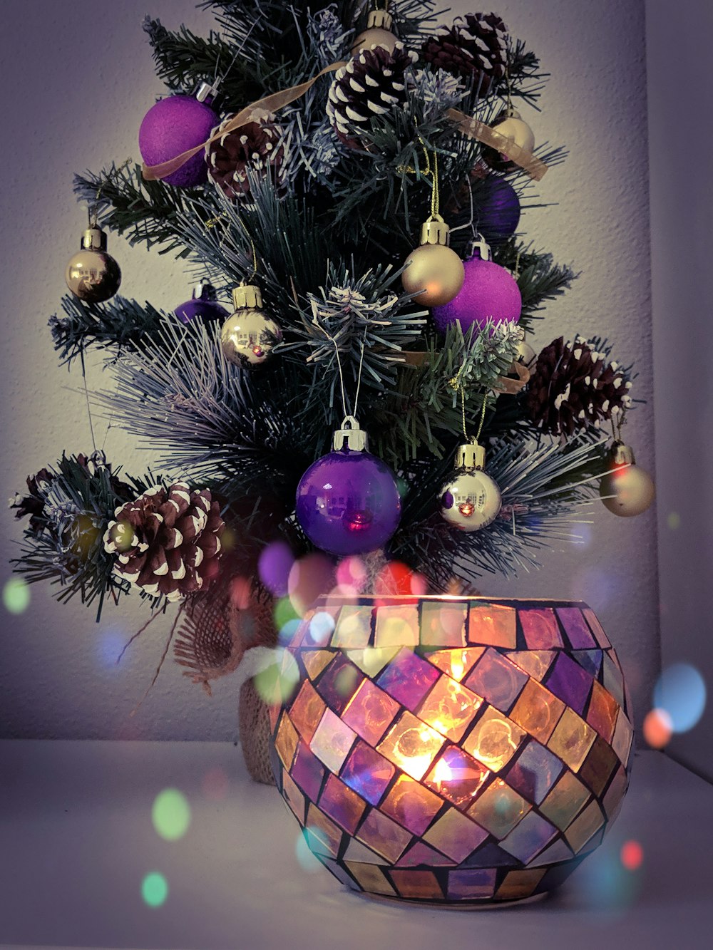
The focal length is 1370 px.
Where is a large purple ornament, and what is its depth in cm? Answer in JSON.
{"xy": [348, 499], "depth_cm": 51.3}
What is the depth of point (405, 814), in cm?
43.4
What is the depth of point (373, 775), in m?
0.438
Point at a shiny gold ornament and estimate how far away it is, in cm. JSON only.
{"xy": [470, 492], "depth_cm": 54.1}
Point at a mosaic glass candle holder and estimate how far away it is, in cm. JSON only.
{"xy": [453, 745], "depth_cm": 43.4}
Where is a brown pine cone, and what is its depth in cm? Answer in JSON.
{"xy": [167, 541], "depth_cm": 53.9}
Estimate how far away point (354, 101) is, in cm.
55.8
